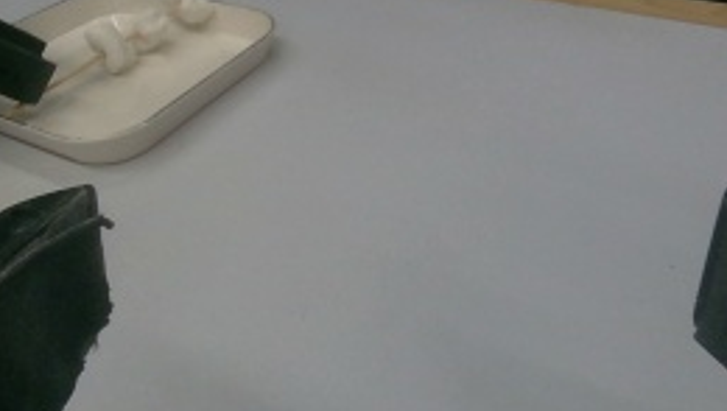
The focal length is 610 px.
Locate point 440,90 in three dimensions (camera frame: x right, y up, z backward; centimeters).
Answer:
(4.0, 6.0, -31.7)

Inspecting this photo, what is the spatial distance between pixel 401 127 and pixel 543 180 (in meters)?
0.07

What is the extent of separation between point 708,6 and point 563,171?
25.5 centimetres

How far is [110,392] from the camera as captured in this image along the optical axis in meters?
0.18

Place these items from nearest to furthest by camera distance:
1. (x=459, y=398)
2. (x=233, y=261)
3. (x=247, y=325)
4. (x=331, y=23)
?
(x=459, y=398) < (x=247, y=325) < (x=233, y=261) < (x=331, y=23)

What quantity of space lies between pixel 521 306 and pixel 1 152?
0.796ft

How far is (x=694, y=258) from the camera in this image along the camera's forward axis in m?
0.23

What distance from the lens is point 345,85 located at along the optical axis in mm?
323

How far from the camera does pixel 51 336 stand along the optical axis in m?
0.07

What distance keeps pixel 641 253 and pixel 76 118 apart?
0.26 metres

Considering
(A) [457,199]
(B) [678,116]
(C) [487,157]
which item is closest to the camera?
(A) [457,199]

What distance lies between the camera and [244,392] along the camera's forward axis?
0.606 feet

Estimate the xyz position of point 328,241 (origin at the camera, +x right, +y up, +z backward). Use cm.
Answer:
(-1.4, -1.4, -23.3)

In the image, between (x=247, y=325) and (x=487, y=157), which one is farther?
(x=487, y=157)

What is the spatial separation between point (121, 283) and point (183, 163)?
72 millimetres

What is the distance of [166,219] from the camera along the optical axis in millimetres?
244

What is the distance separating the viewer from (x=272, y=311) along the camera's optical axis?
8.17 inches

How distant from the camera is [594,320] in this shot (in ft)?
0.67

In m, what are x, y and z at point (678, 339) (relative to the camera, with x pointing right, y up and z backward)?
(0.100, -0.042, -0.199)

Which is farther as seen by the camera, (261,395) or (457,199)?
(457,199)

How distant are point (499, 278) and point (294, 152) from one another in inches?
4.34

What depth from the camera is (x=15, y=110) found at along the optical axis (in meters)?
0.30

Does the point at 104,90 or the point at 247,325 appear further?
the point at 104,90
